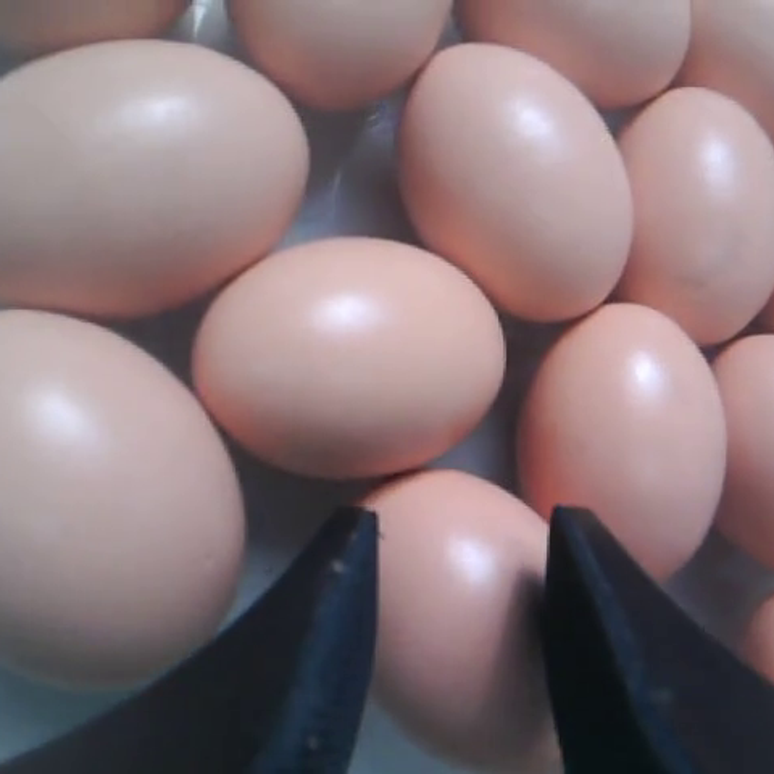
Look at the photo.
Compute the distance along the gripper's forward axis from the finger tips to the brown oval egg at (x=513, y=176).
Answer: 43 mm.
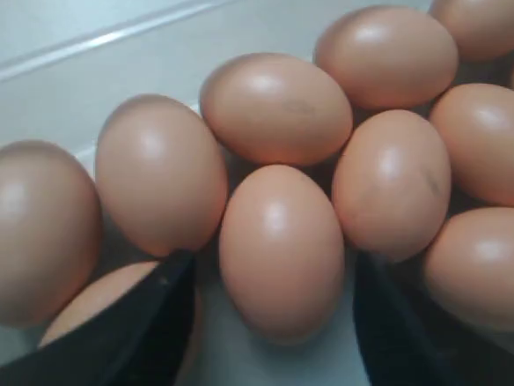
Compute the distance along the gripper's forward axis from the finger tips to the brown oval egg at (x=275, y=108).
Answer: 47 mm.
